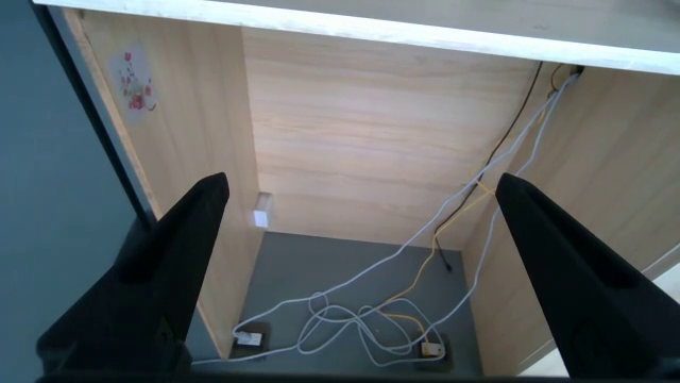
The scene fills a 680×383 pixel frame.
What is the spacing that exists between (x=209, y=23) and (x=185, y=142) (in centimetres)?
22.7

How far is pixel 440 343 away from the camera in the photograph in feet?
3.766

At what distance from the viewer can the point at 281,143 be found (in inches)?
41.16

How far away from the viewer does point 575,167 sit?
2.586ft

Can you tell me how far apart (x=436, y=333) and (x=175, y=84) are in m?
1.014

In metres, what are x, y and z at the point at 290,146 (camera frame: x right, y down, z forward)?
(-0.141, -0.159, 1.054)

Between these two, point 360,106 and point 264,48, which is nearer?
point 264,48

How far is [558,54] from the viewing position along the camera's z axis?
0.317 metres

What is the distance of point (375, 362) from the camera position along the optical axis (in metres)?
1.103

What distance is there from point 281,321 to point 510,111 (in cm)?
89.4

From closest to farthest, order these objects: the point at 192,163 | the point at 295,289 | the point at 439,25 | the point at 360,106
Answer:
the point at 439,25 < the point at 192,163 < the point at 360,106 < the point at 295,289

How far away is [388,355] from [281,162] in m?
0.667

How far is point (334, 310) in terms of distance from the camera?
1.187 m

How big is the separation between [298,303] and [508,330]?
62.3cm

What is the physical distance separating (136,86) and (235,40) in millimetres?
394

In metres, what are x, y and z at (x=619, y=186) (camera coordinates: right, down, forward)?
(0.510, -0.029, 0.673)

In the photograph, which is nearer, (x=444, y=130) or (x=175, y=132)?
(x=175, y=132)

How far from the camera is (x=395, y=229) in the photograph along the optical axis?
1.302m

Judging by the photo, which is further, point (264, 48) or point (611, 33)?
point (264, 48)

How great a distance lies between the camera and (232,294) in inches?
40.29

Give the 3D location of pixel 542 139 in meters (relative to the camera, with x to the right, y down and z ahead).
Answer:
(0.503, -0.154, 0.910)

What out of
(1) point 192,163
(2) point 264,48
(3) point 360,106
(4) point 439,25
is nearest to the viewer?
(4) point 439,25

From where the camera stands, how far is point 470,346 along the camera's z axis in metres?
1.154
